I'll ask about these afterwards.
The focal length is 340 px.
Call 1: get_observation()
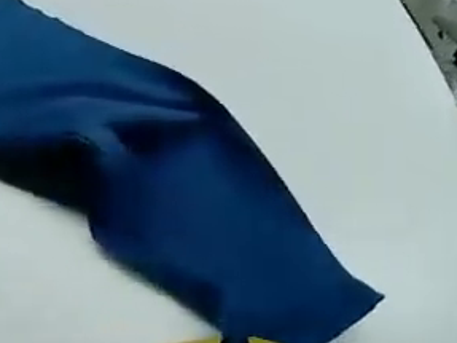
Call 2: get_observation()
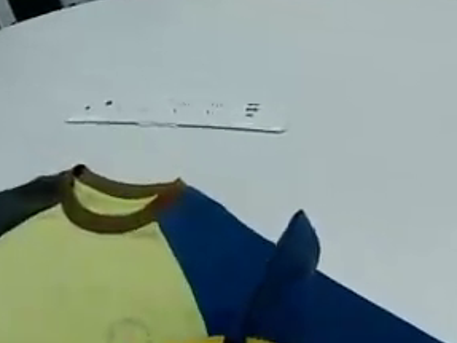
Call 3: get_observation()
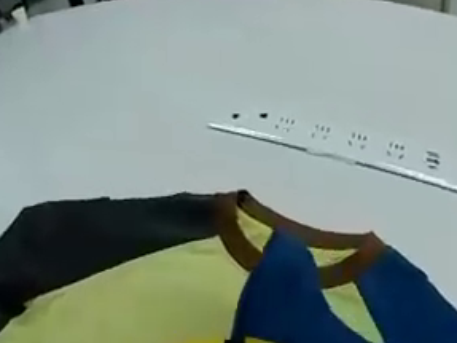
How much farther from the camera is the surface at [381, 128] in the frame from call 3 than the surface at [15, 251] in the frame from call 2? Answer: 0.078 m
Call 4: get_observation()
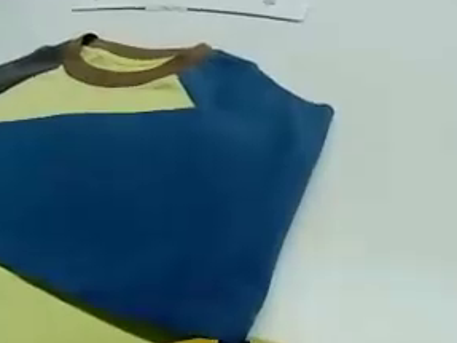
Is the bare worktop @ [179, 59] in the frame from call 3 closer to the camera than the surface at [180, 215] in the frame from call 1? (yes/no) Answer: no
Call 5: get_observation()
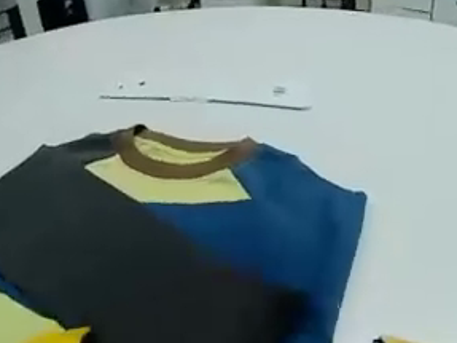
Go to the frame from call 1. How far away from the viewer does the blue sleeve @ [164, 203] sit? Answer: about 0.161 m
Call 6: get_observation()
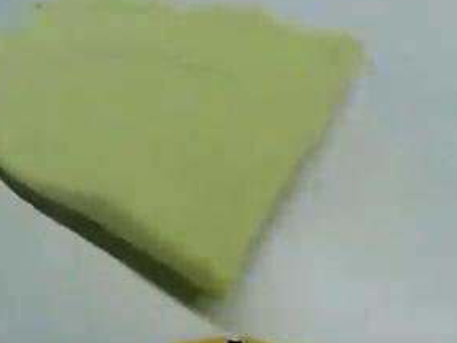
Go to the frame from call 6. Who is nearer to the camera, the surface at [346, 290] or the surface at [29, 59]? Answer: the surface at [346, 290]
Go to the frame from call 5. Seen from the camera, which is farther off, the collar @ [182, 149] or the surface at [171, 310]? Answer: the collar @ [182, 149]
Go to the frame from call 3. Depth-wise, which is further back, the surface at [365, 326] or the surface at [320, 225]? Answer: the surface at [320, 225]
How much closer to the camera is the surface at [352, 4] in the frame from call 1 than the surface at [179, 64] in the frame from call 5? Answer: 0.112 m
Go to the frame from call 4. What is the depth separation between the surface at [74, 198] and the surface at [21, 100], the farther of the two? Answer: about 0.070 m
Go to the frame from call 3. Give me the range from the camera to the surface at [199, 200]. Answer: about 0.311 m
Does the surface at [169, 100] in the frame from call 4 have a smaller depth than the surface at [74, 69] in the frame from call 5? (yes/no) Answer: yes
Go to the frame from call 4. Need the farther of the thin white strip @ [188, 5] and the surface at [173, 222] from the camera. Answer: the thin white strip @ [188, 5]
